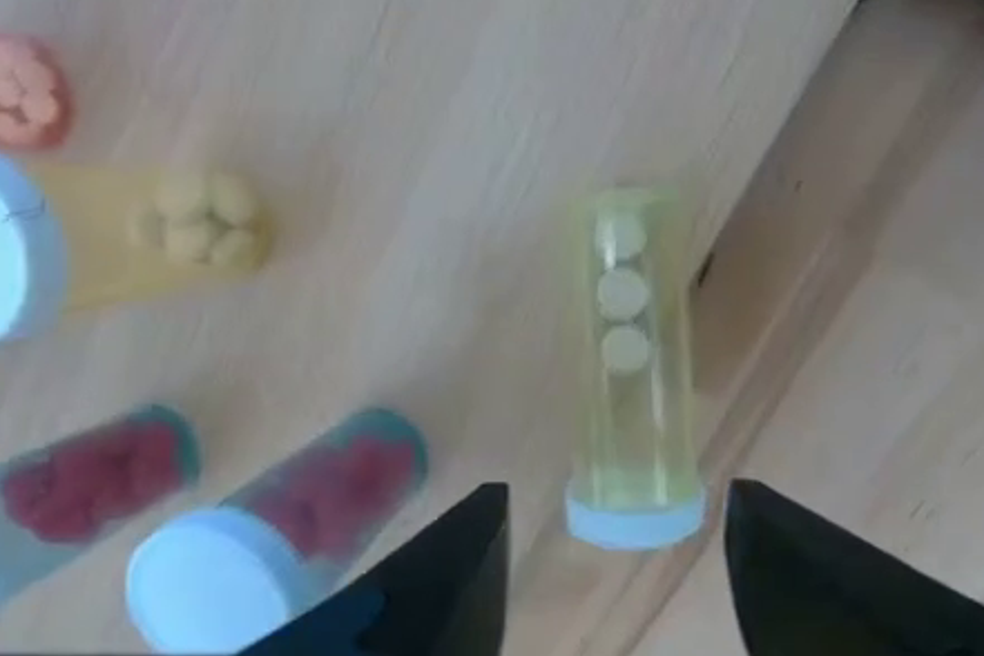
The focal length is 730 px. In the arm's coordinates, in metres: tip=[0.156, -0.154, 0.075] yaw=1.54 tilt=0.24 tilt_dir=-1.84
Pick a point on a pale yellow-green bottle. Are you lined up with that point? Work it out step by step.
Pale yellow-green bottle: pixel (632, 364)
Where the gripper would land: (647, 429)
Offset right in the image ≈ -0.004 m
Offset up in the image ≈ 0.012 m
Image right, in the arm's axes = (cos(yaw), sin(yaw)) = (cos(1.54), sin(1.54)) = (0.031, 1.000)
Image up, in the arm's axes = (-sin(yaw), cos(yaw)) = (-1.000, 0.031)
Move = offset right × image right + offset up × image up = -0.004 × (0.031, 1.000) + 0.012 × (-1.000, 0.031) = (-0.012, -0.004) m
New position = tip + move = (0.156, -0.154) + (-0.012, -0.004) = (0.144, -0.158) m
Distance to move = √((-0.012)² + (-0.004)²) = 0.013 m
Lined up (within 0.02 m)? 0.013 < 0.02, so yes
